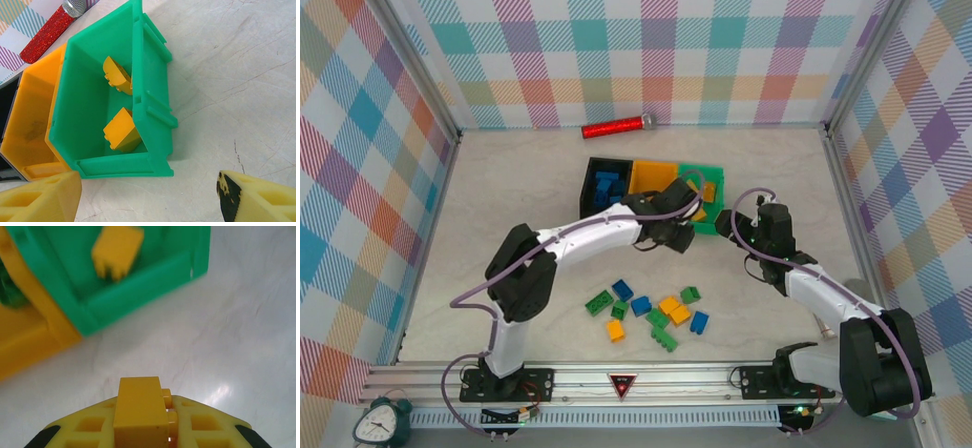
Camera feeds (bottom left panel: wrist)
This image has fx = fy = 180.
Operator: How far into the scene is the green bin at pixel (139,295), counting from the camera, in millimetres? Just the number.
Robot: 144
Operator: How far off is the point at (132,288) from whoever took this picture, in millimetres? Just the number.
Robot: 138
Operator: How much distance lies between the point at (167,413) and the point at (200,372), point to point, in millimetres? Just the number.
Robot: 123
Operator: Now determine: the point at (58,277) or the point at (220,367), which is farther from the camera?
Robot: point at (220,367)
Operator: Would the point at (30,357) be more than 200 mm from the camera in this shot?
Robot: no
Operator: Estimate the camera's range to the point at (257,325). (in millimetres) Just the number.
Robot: 194
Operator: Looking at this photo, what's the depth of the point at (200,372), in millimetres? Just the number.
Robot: 186
